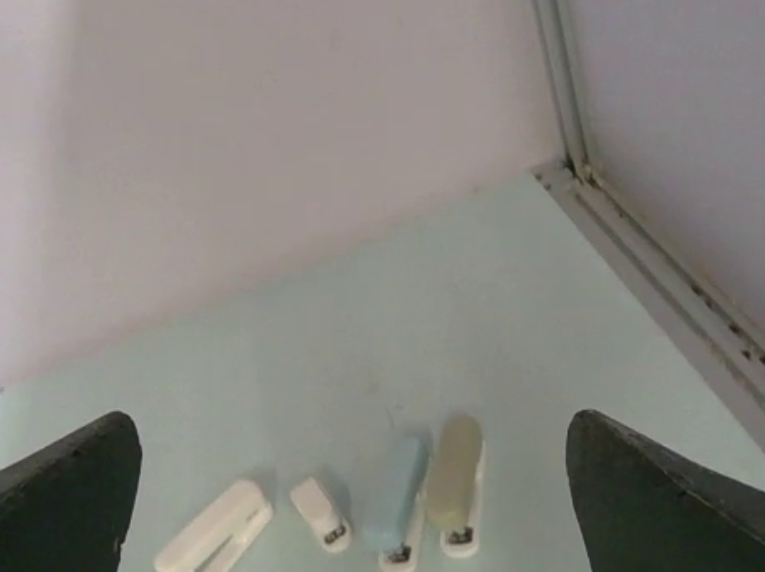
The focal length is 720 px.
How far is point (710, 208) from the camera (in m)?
0.618
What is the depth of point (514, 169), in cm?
88.8
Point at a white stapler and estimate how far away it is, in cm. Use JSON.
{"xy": [196, 561], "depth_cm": 56.0}
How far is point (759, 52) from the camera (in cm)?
48.1
